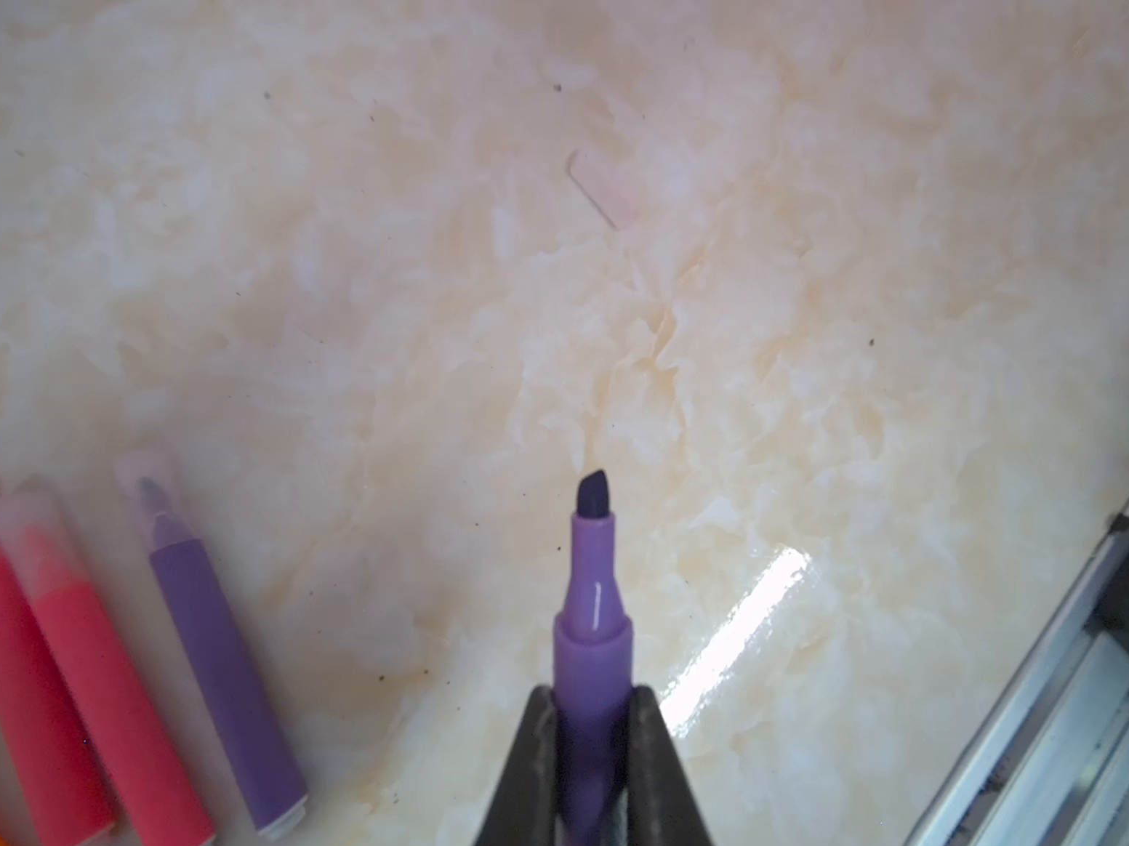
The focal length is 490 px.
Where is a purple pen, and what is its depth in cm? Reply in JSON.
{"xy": [270, 779], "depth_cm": 16.2}
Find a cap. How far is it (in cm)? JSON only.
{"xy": [144, 470], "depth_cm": 18.5}
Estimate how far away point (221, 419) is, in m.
0.191
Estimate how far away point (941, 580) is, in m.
0.213
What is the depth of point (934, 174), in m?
0.253
